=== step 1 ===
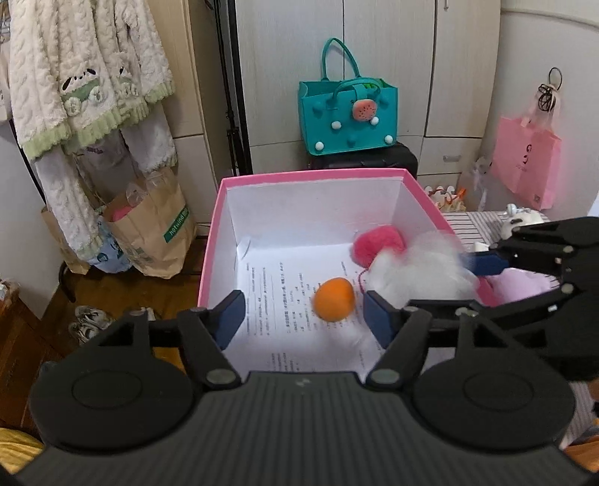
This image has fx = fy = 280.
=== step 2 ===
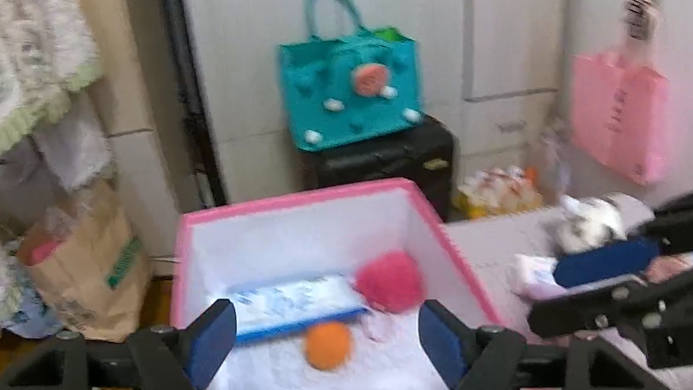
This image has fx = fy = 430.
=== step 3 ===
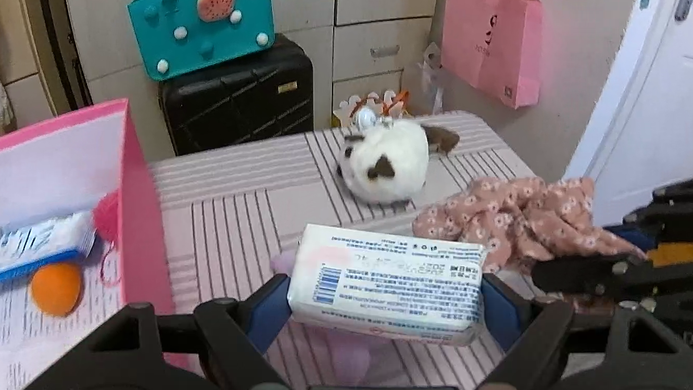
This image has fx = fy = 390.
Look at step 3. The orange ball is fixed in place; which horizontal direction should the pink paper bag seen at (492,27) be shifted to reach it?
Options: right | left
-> left
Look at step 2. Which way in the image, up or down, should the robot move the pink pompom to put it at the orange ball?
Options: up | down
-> down
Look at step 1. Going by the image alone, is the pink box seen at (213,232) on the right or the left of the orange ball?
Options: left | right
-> left
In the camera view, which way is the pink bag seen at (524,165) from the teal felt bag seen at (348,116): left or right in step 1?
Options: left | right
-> right
